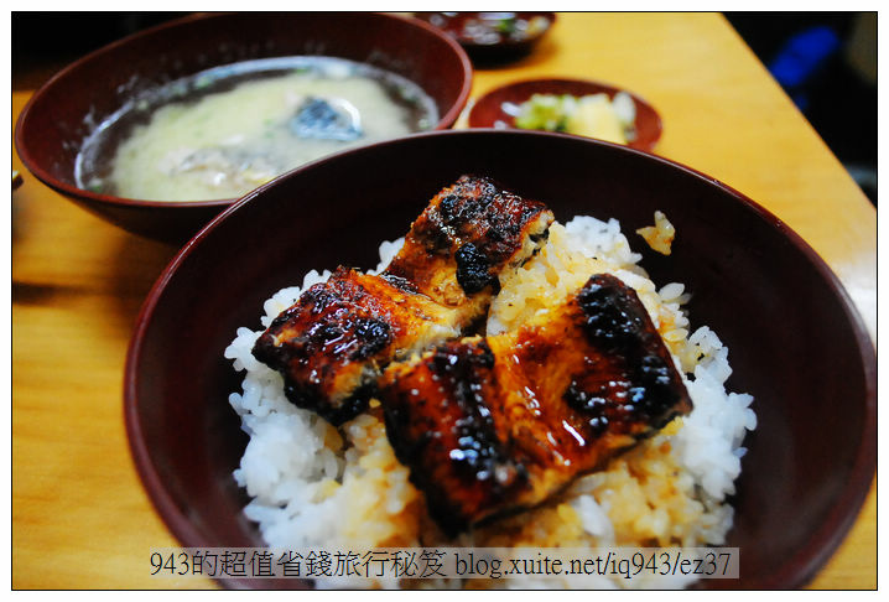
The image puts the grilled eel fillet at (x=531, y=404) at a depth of 16.8 cm.
